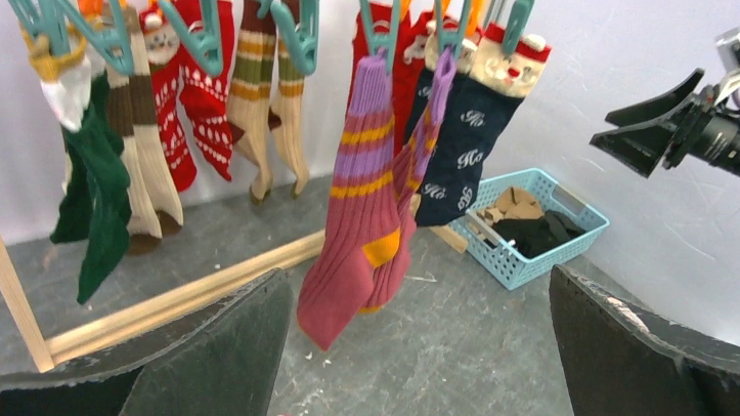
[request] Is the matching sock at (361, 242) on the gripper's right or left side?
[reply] Left
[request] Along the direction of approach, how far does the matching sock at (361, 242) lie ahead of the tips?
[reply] 16.5 cm
